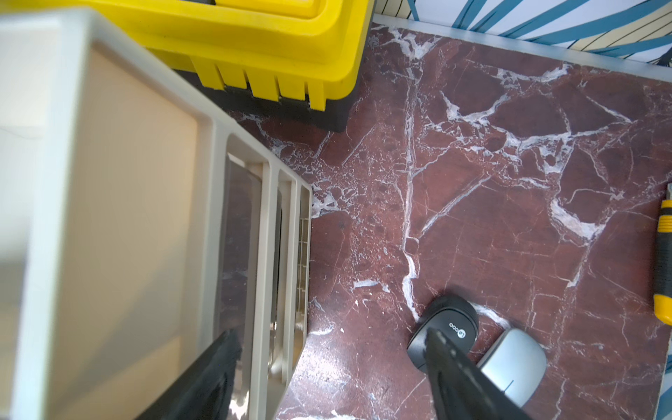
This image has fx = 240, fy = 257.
State the gripper-frame displacement from the fingertips to the mice at (512, 363).
[A] left by 21 cm, up by 19 cm, forward by 11 cm
[B] right by 21 cm, up by 19 cm, forward by 11 cm
[C] right by 21 cm, down by 19 cm, forward by 11 cm
[D] left by 21 cm, down by 19 cm, forward by 11 cm

C

fingertips to the yellow toolbox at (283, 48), forward component along the gripper's pointing direction only?
[A] 55 cm
[B] 23 cm
[C] 15 cm
[D] 35 cm

C

how far in front of the tool tip is the black mouse, along the approach
[A] 14 cm
[B] 9 cm
[C] 5 cm

A

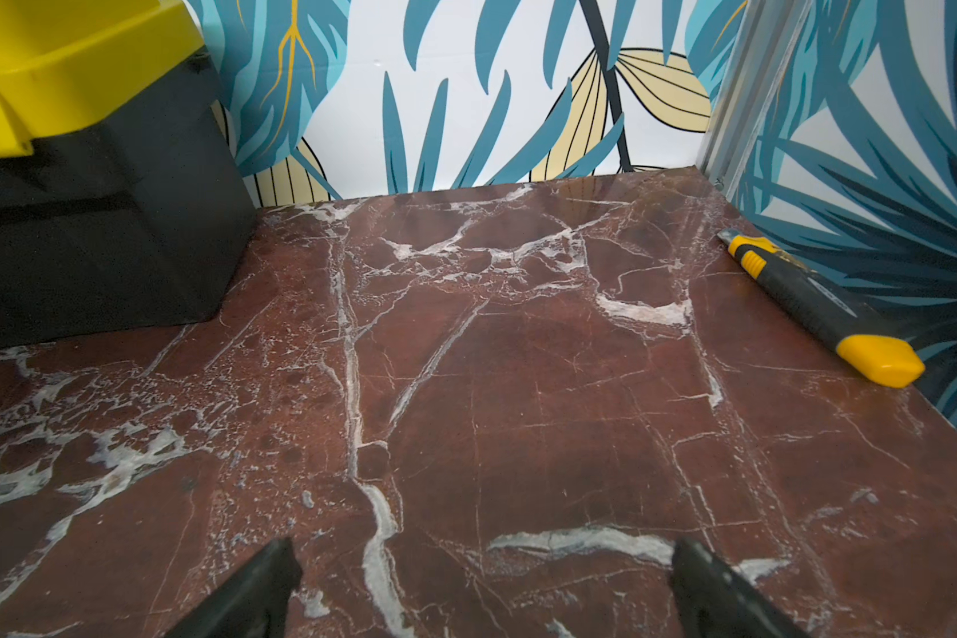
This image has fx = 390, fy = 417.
fingertips to the yellow-and-black utility knife, forward component along the gripper's pointing direction only?
[A] 15 cm
[B] 23 cm
[C] 35 cm

A

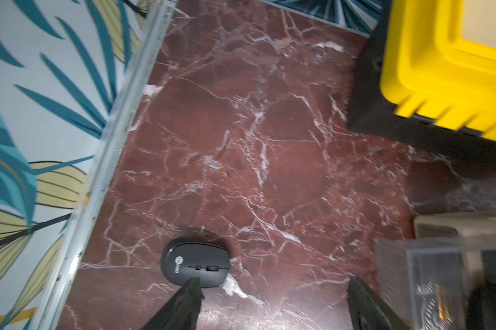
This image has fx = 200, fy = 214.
fingertips to the dark mouse at (190, 258), forward component along the gripper's pointing direction only?
[A] 8 cm
[B] 13 cm
[C] 4 cm

B

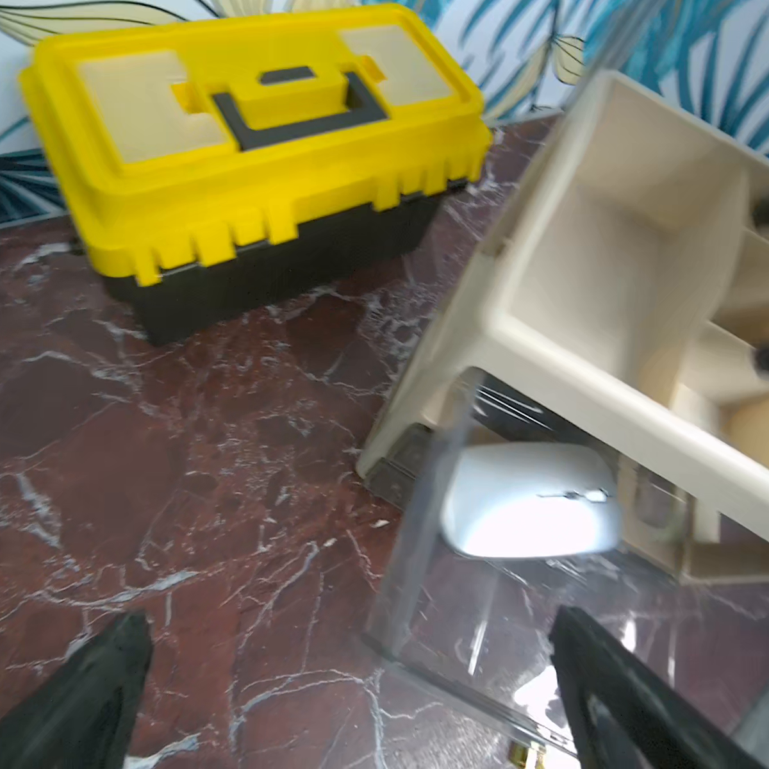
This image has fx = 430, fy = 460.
fingertips to the beige organiser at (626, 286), forward component along the gripper's pointing direction only?
[A] 18 cm
[B] 31 cm

A

